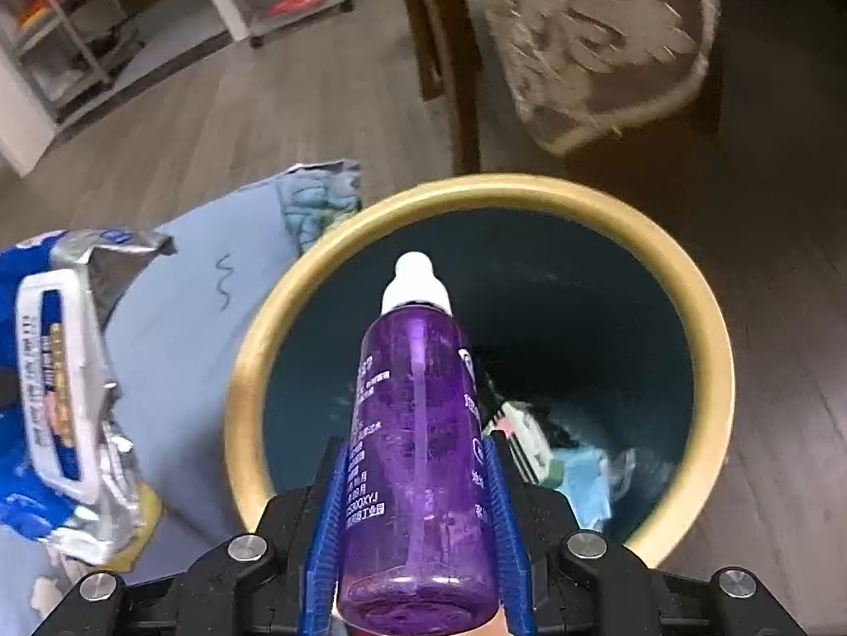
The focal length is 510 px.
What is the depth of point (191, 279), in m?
0.390
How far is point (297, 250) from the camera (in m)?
0.388
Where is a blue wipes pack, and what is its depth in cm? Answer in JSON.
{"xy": [63, 472], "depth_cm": 17.2}
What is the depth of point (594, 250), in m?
0.289
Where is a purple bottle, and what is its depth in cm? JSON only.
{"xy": [416, 547], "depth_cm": 8.7}
